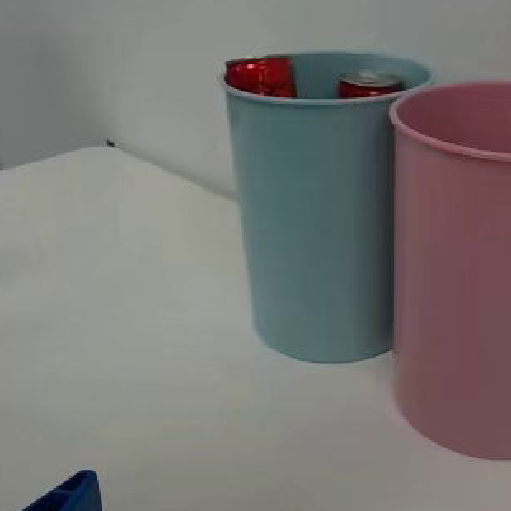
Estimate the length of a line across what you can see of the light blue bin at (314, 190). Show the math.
Physical size ≈ 26.6 cm
Opposite edges: (325, 53), (325, 361)
Size in pixels = 361 − 53 = 308 px
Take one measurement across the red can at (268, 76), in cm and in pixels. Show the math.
Physical size ≈ 5.0 cm
Opposite edges: (226, 76), (294, 76)
Size in pixels = 294 − 226 = 68 px
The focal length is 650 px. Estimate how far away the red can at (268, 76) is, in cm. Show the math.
Depth = focal length × physical size ÷ size in pixels = 650 × 5.0 ÷ 68 = 47.8 cm
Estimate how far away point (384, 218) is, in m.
0.487
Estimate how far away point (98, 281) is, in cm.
67.2
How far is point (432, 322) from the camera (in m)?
0.421
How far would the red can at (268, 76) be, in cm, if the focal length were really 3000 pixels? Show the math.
Depth = focal length × physical size ÷ size in pixels = 3000 × 5.0 ÷ 68 = 220.6 cm
